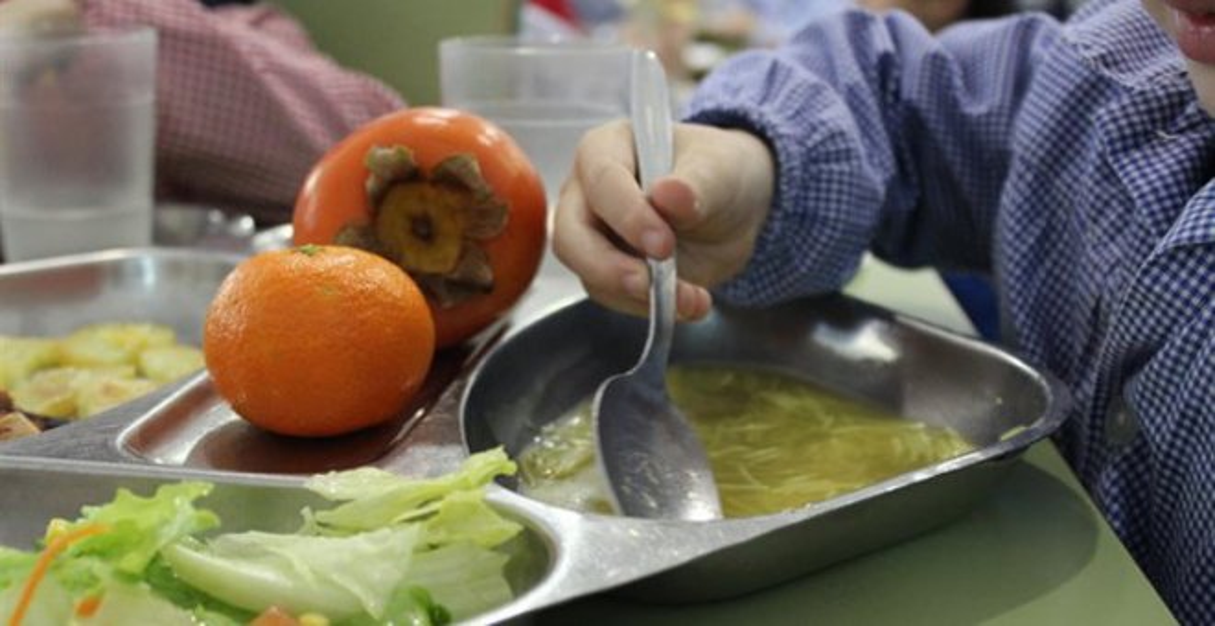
**need width of the plastic cup @ (538,92)
Reply in plain English.**
The width across the plastic cup @ (538,92) works out to 80 mm.

**How wide does the blue checked sleeve @ (875,144) measure? Reply in plain English.**
To grasp the blue checked sleeve @ (875,144), the gripper must open about 110 mm.

**Which object lies further away from the lens, the persimmon @ (435,210) or the plastic cup @ (538,92)? Reply in plain English.**
Between the persimmon @ (435,210) and the plastic cup @ (538,92), the object deeper in the scene is the plastic cup.

**How long does the persimmon @ (435,210) measure from end to end? Reply in plain English.**
Judging from the image, the persimmon @ (435,210) is about 79 mm long.

